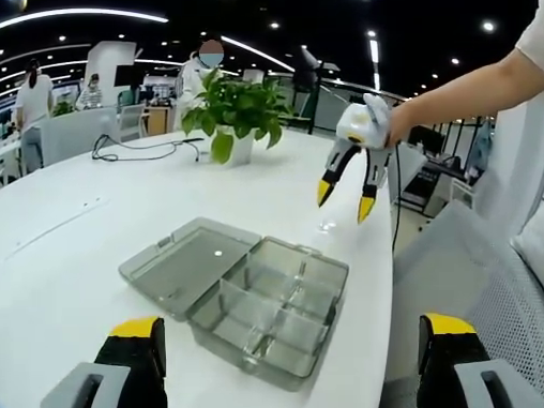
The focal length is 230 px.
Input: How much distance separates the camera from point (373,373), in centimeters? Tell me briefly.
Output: The estimated depth of point (373,373) from the camera is 16.6 cm.
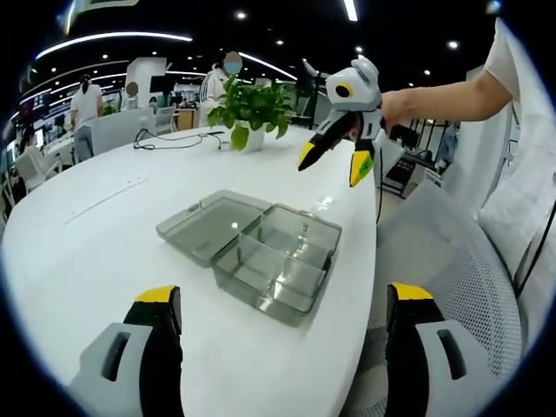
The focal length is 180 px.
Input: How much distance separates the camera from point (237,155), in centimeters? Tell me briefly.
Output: The estimated depth of point (237,155) from the camera is 65.4 cm.
